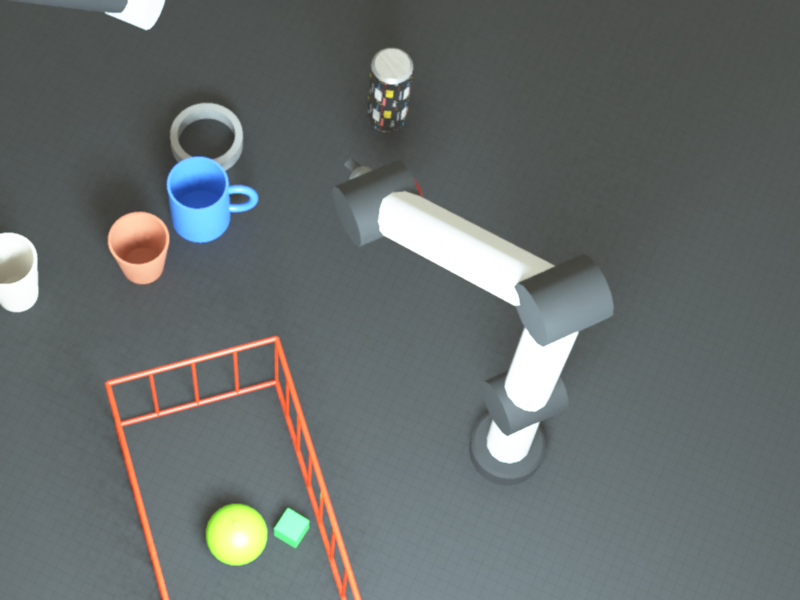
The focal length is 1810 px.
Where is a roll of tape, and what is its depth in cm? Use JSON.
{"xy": [213, 114], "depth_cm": 240.1}
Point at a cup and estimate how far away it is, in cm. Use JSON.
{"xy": [139, 246], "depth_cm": 232.2}
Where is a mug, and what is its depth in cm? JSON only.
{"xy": [203, 199], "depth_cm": 235.8}
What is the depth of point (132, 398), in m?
2.246
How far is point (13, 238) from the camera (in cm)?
222.0
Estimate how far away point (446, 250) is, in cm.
185.8
